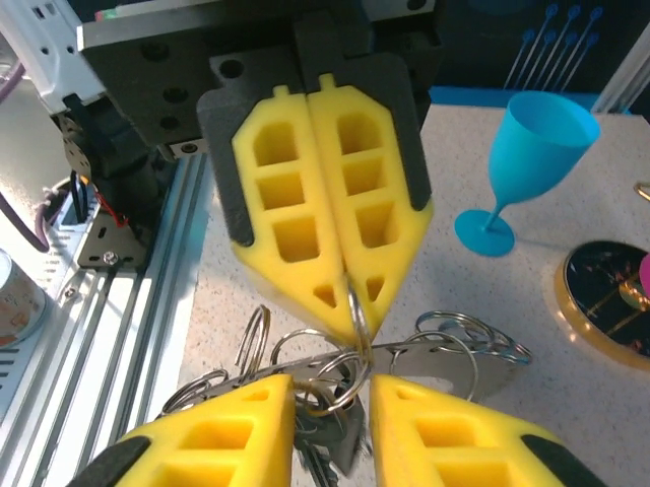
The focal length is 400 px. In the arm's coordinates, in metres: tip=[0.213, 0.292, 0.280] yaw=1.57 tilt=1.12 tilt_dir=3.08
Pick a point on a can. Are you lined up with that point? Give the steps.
Can: at (23, 299)
Where the gripper would land if lowered straight down: below the picture
Offset right in the picture ≈ -0.250 m
Offset up in the picture ≈ 0.151 m
Picture right, in the arm's axes = (cos(yaw), sin(yaw)) = (cos(1.57), sin(1.57)) = (0.001, 1.000)
Picture up, in the arm's axes = (-sin(yaw), cos(yaw)) = (-1.000, 0.001)
Move = offset right * picture right + offset up * picture up = -0.250 * (0.001, 1.000) + 0.151 * (-1.000, 0.001) = (-0.151, -0.250) m
Target = tip + move = (0.213, 0.292) + (-0.151, -0.250) = (0.062, 0.042) m
Distance to move = sqrt((-0.151)^2 + (-0.250)^2) = 0.292 m
Lined up (within 0.02 m)? 0.292 >= 0.02, so no
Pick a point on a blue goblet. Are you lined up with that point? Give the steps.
Blue goblet: at (524, 151)
Where the gripper would land if lowered straight down: below the picture
Offset right in the picture ≈ 0.190 m
Offset up in the picture ≈ 0.256 m
Picture right, in the arm's axes = (cos(yaw), sin(yaw)) = (cos(1.57), sin(1.57)) = (0.001, 1.000)
Picture up, in the arm's axes = (-sin(yaw), cos(yaw)) = (-1.000, 0.001)
Move = offset right * picture right + offset up * picture up = 0.190 * (0.001, 1.000) + 0.256 * (-1.000, 0.001) = (-0.256, 0.190) m
Target = tip + move = (0.213, 0.292) + (-0.256, 0.190) = (-0.043, 0.482) m
Distance to move = sqrt((-0.256)^2 + 0.190^2) = 0.319 m
Lined up (within 0.02 m)? 0.319 >= 0.02, so no
